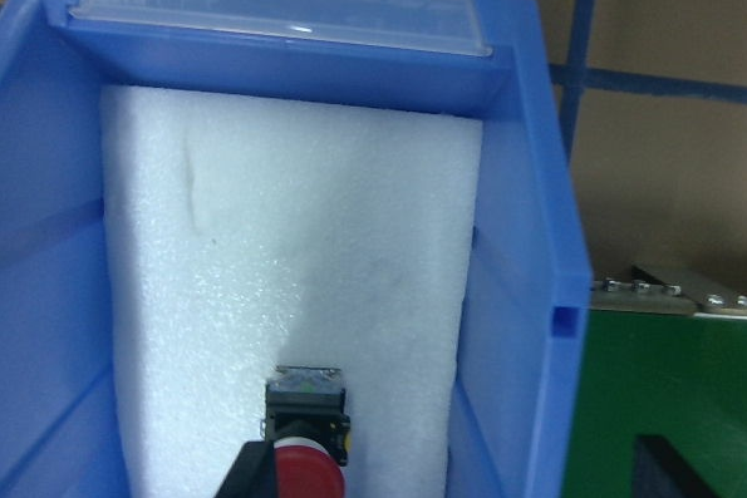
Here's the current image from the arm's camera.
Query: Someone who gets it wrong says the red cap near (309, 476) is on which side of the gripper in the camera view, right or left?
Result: Right
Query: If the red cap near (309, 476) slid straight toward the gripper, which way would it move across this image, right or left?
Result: Right
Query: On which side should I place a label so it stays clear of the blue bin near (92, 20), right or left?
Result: Right
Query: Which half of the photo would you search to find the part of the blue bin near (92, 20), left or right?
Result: Left
